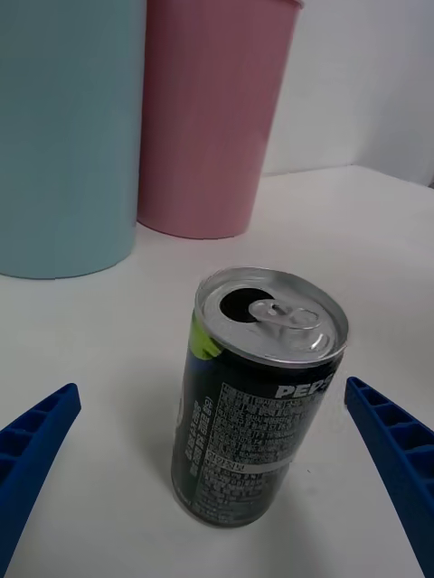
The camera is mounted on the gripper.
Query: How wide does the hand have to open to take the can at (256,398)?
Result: 4.9 cm
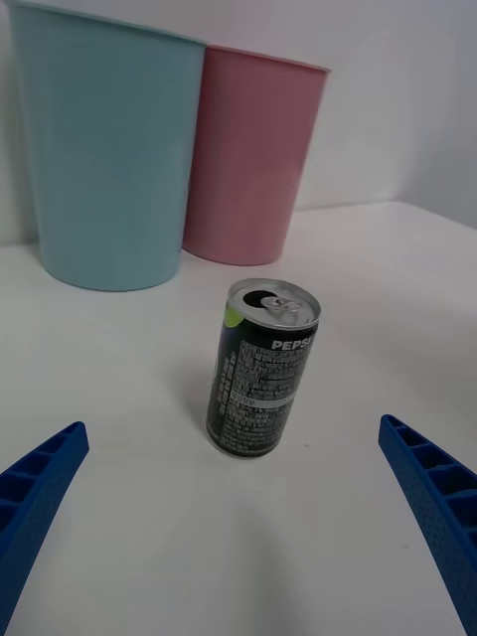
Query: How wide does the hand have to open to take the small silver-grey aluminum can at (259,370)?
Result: 4.9 cm
